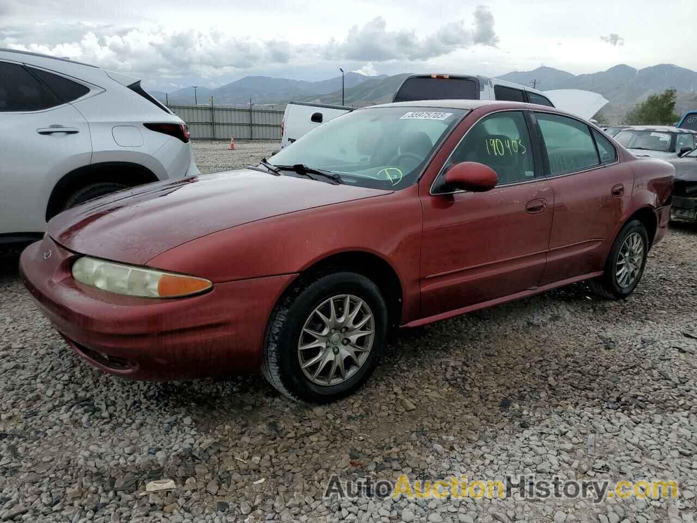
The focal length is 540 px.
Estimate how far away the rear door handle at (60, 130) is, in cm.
412.1
